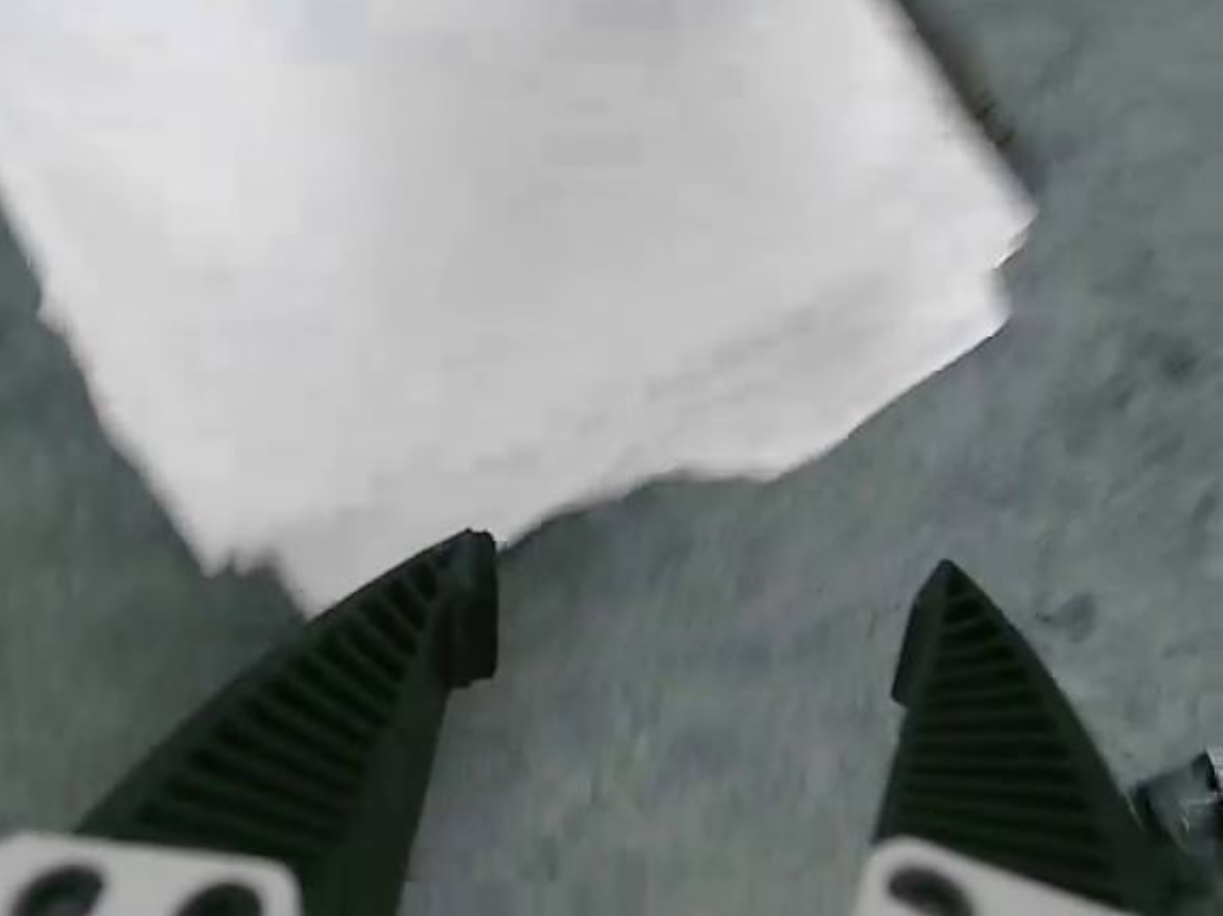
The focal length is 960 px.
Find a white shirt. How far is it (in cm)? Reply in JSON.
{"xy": [478, 190], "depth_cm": 21.9}
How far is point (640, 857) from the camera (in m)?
0.239
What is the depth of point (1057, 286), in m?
0.240
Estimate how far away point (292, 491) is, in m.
0.219
